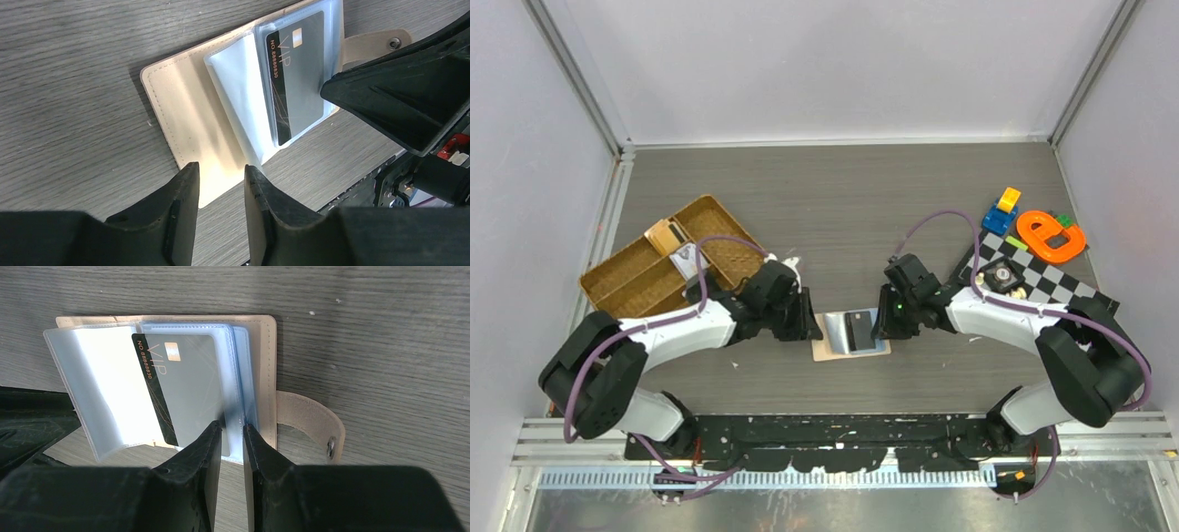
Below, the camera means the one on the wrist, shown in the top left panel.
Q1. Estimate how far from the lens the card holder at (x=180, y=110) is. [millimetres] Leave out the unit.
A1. 159

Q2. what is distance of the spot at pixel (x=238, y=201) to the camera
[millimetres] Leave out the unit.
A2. 221

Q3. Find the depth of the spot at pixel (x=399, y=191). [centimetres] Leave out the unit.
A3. 38.7

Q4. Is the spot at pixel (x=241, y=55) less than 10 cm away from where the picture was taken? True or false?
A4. false

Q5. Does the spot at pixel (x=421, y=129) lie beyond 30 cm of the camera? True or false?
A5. false

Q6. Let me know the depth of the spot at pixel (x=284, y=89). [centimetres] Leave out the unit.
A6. 18.9

